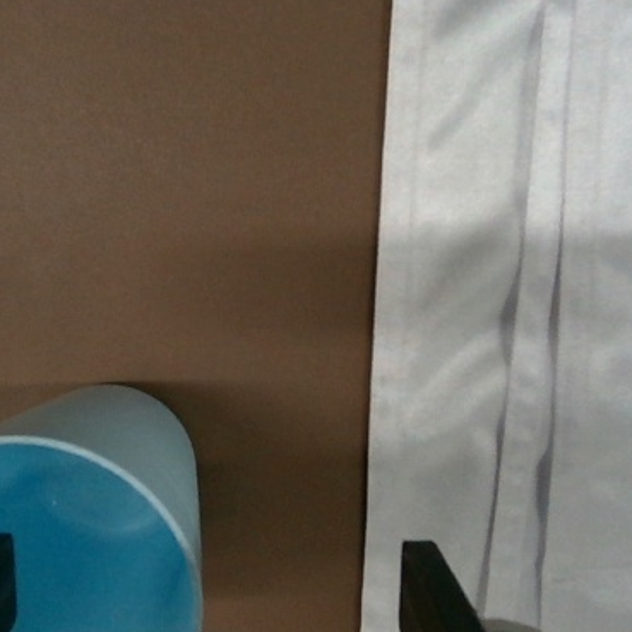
Which side of the fingers is the cloth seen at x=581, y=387 on, and how far over?
1) right 12 cm
2) left 12 cm
1) right 12 cm
In the gripper frame, how far must I translate up or down so I'm aligned with the cloth?
1) down 4 cm
2) up 4 cm
2) up 4 cm
What horizontal-and-vertical displacement aligns the gripper with the light-blue handleless plastic cup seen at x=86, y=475?
1) right 5 cm, then up 0 cm
2) left 5 cm, then up 0 cm
2) left 5 cm, then up 0 cm
How far does the hand have to reach forward to get level with the cloth?
1) 43 cm
2) 22 cm
3) 11 cm
4) 5 cm
4) 5 cm
